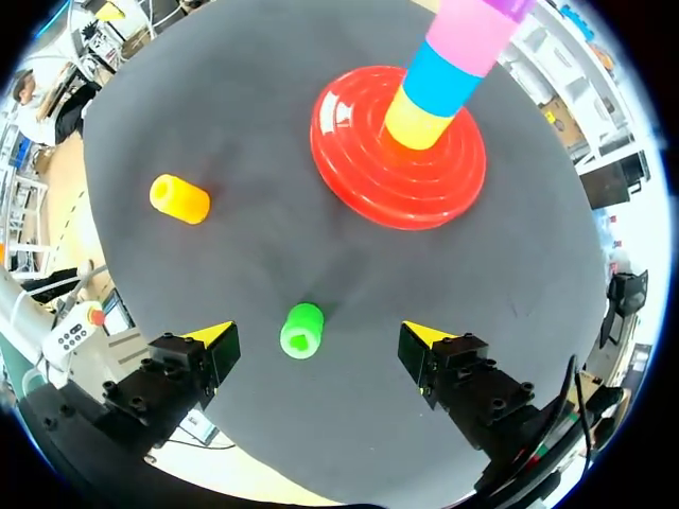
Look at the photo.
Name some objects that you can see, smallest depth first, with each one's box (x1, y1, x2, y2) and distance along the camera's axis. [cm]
green plastic cylinder: [280, 303, 325, 359], 12.5 cm
orange plastic cylinder: [150, 174, 210, 225], 13.2 cm
red round base: [310, 66, 486, 230], 15.5 cm

